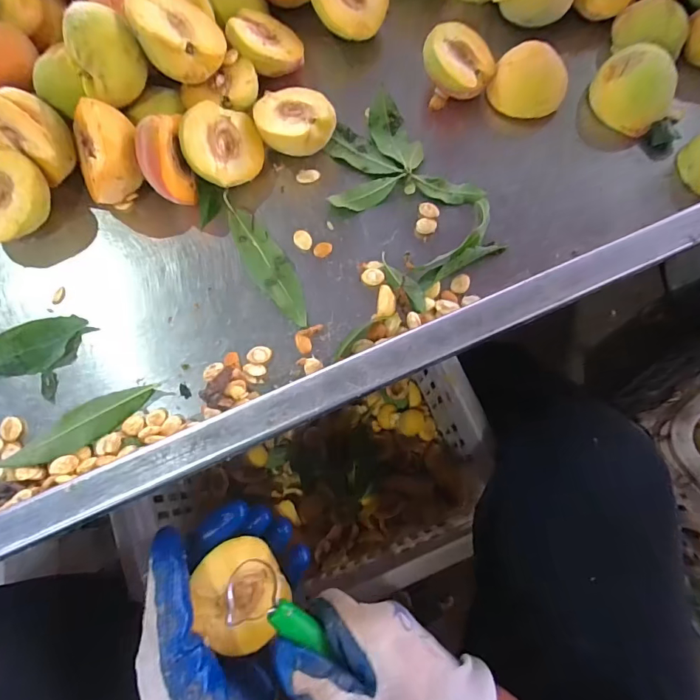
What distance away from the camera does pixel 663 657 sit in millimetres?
251

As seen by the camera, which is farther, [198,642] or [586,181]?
[586,181]

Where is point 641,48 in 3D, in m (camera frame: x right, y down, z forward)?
(0.223, -0.231, 0.337)

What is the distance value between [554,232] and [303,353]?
0.213 meters

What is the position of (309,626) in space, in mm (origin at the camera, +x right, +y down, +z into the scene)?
(-24, 164, 262)

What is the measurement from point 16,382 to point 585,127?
468 millimetres

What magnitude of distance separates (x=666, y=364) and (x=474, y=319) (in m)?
0.570

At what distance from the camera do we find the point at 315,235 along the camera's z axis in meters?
0.332

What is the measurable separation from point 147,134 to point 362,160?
0.154 meters

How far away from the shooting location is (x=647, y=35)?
355mm

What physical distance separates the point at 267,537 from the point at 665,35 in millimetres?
487

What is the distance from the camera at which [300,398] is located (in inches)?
10.01

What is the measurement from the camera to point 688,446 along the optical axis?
41.4cm

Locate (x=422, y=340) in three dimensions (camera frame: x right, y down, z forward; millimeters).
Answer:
(43, -5, 258)

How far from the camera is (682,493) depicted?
0.465 meters

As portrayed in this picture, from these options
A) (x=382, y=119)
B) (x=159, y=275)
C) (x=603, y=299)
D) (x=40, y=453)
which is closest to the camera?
(x=40, y=453)

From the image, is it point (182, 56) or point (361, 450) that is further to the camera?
point (361, 450)

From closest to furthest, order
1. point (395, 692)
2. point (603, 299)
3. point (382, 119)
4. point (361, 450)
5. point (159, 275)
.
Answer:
1. point (395, 692)
2. point (159, 275)
3. point (382, 119)
4. point (361, 450)
5. point (603, 299)

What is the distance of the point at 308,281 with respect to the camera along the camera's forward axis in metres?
0.322

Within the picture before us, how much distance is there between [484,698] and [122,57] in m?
0.457

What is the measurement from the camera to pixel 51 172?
1.048ft

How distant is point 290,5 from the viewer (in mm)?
368

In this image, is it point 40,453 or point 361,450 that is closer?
point 40,453
